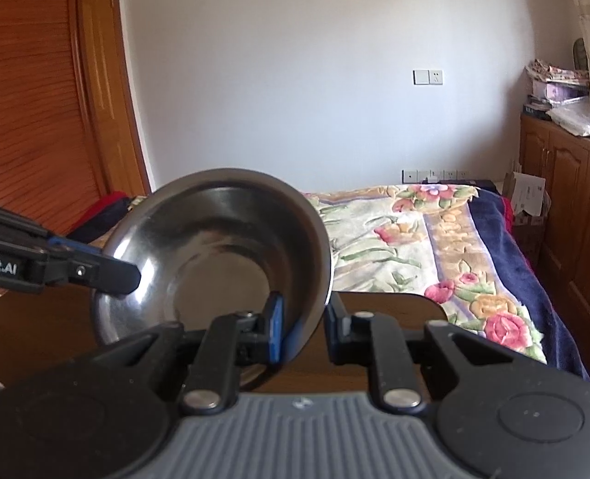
What distance separates pixel x=295, y=146 from pixel x=167, y=51 in centimeters? Digits only. Answer: 111
For this image, determine the depth of pixel x=424, y=48. Measure in centimeters. Digits only. Answer: 160
In this image, which is closer: pixel x=263, y=141 or pixel x=476, y=150? Answer: pixel x=476, y=150
Along the viewing direction, how far away is pixel x=100, y=218 in centimeters? Digits only. Answer: 120
Work out how far pixel x=520, y=128 is from the camera's viewpoint. Measure in centimeters. Digits only. Answer: 164
